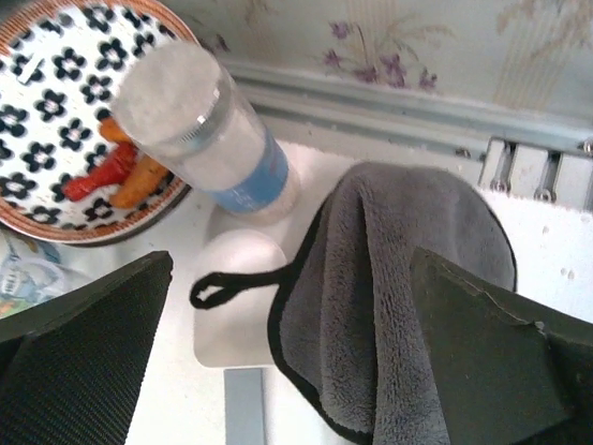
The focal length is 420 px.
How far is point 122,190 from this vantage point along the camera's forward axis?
1.033ft

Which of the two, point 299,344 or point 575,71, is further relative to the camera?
point 575,71

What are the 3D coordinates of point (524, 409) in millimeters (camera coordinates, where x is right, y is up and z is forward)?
(43, -35, 79)

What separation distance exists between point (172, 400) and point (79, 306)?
0.245 m

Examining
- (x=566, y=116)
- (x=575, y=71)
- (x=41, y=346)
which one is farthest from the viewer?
(x=566, y=116)

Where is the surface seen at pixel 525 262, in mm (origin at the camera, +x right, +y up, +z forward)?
(149, -26, 274)

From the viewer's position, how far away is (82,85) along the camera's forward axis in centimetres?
34.7

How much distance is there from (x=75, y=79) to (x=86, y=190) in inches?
3.95

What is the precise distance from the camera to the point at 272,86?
0.404 metres

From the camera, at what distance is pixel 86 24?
1.111 ft

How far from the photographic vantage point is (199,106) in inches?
7.22

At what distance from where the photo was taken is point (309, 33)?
0.355 meters

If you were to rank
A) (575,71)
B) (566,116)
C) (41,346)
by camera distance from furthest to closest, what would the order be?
(566,116) > (575,71) > (41,346)

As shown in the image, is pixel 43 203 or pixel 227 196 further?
pixel 43 203

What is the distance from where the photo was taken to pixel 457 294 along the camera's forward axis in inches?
4.31

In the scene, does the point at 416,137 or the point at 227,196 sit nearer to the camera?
the point at 227,196

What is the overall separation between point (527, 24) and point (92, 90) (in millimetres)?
330

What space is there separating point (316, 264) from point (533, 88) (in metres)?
0.222

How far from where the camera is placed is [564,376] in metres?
0.067

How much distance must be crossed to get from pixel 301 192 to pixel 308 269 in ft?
0.311

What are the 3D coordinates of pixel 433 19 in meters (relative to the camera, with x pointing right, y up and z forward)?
(0.097, 0.143, 0.294)

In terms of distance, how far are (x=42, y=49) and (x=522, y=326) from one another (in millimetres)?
398

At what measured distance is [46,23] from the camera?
333 mm
